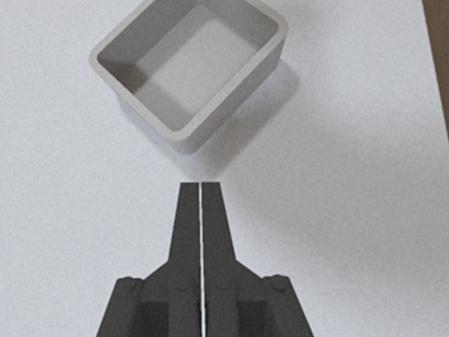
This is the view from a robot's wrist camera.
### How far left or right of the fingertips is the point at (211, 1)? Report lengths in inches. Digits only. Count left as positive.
-0.4

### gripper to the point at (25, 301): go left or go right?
left

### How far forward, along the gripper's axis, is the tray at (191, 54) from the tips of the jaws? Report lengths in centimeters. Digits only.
15.9

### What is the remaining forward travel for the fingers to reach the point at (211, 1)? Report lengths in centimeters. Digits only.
17.1

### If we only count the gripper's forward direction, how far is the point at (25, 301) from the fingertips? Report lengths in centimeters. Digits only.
4.5

